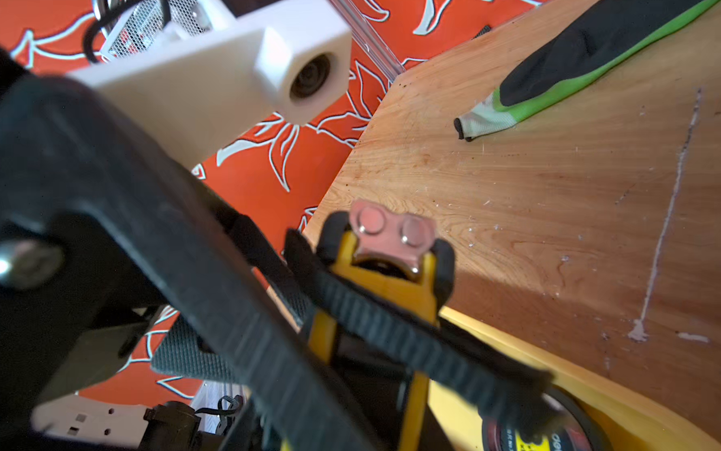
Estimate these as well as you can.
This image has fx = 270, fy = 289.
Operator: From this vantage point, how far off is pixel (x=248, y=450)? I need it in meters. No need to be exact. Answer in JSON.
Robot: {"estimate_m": 0.07}
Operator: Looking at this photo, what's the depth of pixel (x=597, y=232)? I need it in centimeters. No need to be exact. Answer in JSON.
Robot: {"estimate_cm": 21}
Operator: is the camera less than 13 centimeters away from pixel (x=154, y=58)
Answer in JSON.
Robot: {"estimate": true}
